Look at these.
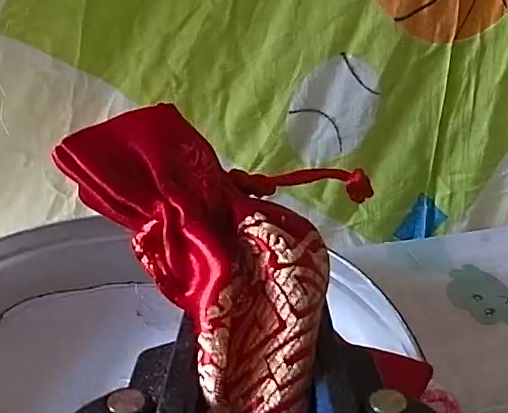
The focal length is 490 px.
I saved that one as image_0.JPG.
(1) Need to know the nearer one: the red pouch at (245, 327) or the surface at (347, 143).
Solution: the red pouch at (245, 327)
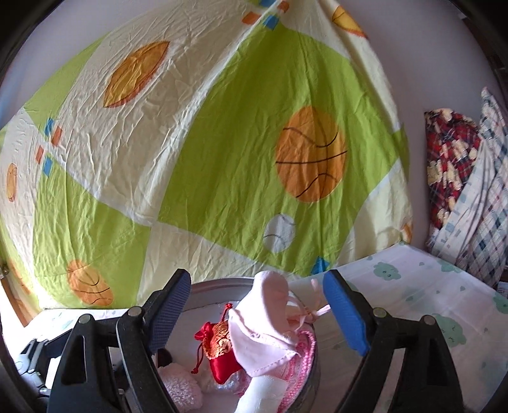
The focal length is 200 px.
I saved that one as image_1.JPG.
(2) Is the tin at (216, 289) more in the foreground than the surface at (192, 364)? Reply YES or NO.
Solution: NO
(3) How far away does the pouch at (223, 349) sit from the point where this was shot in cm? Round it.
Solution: 15 centimetres
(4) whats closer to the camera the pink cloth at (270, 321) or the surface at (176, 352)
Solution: the pink cloth at (270, 321)
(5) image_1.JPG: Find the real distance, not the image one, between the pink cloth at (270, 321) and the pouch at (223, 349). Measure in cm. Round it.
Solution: 6 centimetres
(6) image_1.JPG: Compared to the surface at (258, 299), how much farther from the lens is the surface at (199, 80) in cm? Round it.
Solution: 11 centimetres
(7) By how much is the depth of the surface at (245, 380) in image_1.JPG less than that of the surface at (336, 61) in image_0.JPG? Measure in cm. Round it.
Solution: 14 centimetres
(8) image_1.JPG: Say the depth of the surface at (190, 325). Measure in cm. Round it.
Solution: 28 centimetres
